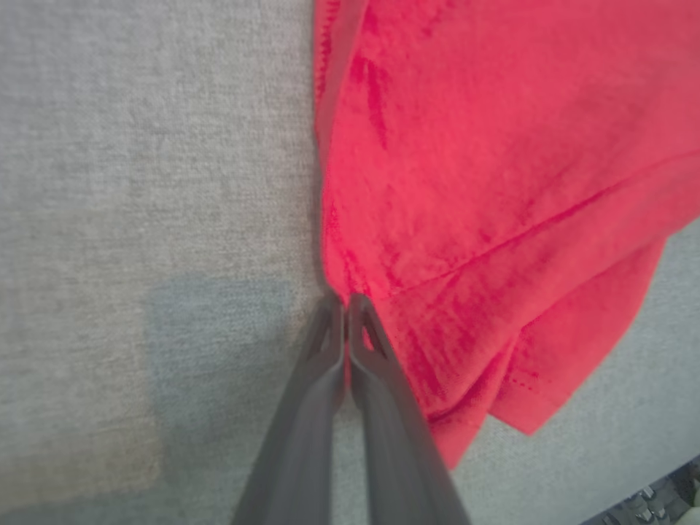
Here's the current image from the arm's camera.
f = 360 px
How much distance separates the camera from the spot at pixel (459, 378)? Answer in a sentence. The camera sees the spot at pixel (459, 378) at a depth of 4.4 inches.
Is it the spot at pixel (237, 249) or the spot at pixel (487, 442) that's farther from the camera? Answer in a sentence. Of the spot at pixel (237, 249) and the spot at pixel (487, 442), the one with the larger depth is the spot at pixel (487, 442).
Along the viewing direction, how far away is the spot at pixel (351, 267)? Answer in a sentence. Seen from the camera, the spot at pixel (351, 267) lies at a depth of 4.3 inches.
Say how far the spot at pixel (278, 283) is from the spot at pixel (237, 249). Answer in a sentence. A straight line from the spot at pixel (278, 283) to the spot at pixel (237, 249) would be 0.6 inches long.
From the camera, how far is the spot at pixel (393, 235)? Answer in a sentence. The scene depth at the spot at pixel (393, 235) is 4.5 inches.
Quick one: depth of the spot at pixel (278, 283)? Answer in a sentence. From the viewpoint of this photo, the spot at pixel (278, 283) is 4.0 inches away.
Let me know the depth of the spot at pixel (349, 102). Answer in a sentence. The camera sees the spot at pixel (349, 102) at a depth of 4.4 inches.
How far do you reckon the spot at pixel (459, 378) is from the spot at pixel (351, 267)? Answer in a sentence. The direct distance between the spot at pixel (459, 378) and the spot at pixel (351, 267) works out to 2.0 inches.
